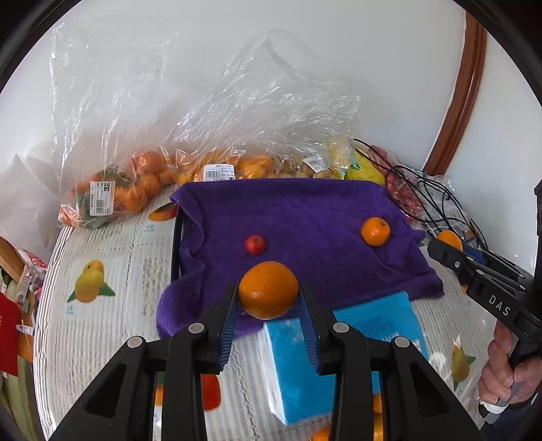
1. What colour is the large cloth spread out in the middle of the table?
The large cloth is purple.
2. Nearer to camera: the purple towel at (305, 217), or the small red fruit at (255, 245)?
the small red fruit
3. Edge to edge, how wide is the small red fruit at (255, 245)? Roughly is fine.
3 cm
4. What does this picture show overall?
A gripper reaches over a table with a fruit-patterned cover, with a round orange fruit at its tips, spread cloth below and bags of orange fruit behind.
